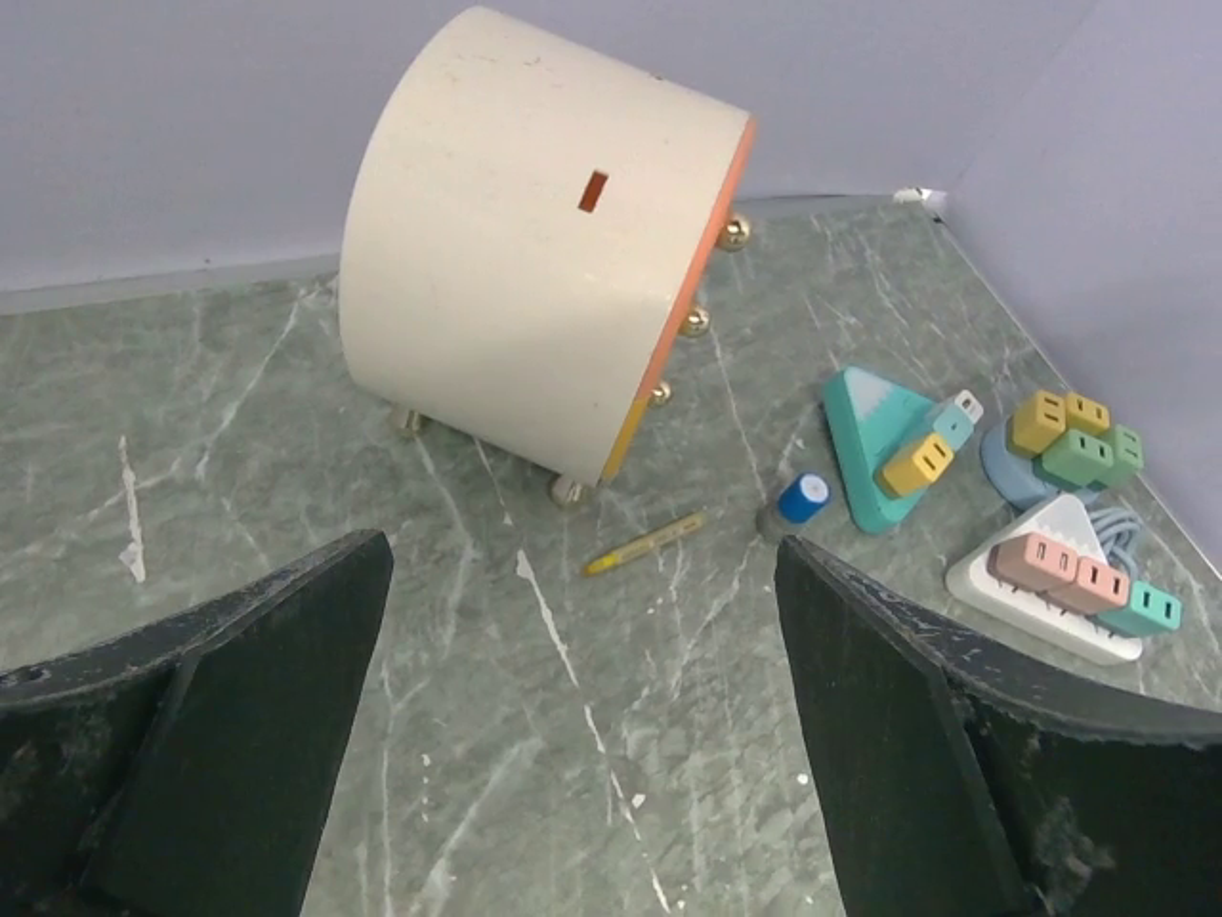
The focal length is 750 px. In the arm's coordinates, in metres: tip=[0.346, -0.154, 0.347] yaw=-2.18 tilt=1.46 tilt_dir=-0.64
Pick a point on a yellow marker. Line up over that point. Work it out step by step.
Yellow marker: pixel (642, 545)
Going straight down, the gripper lands at: (466, 813)
Error right in the picture ~ 0.103 m
Error up in the picture ~ 0.178 m
Picture right, in the arm's axes = (cos(yaw), sin(yaw)) = (cos(-2.18), sin(-2.18)) = (-0.572, -0.820)
Picture up, in the arm's axes = (-sin(yaw), cos(yaw)) = (0.820, -0.572)
Move = error right * picture right + error up * picture up = 0.103 * (-0.572, -0.820) + 0.178 * (0.820, -0.572) = (0.087, -0.186) m
Target = tip + move = (0.346, -0.154) + (0.087, -0.186) = (0.433, -0.340) m
Length of the move = sqrt(0.087**2 + (-0.186)**2) = 0.205 m
Lined up to begin with (within 0.02 m)? 0.205 >= 0.02, so no
